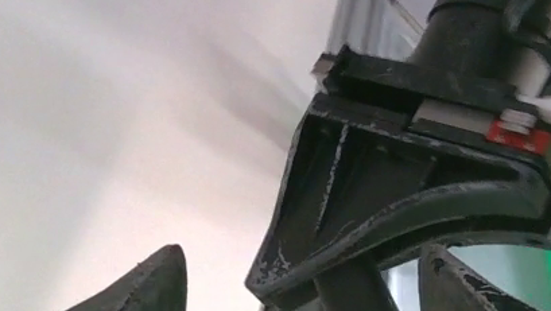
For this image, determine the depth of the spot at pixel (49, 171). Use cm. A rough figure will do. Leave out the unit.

35

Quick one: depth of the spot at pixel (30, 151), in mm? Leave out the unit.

347

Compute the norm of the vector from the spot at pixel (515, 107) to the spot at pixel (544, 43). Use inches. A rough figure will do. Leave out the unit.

2

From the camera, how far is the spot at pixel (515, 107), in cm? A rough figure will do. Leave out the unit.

18

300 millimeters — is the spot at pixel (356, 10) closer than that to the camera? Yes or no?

No.

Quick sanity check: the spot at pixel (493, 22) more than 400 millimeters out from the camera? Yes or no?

No.

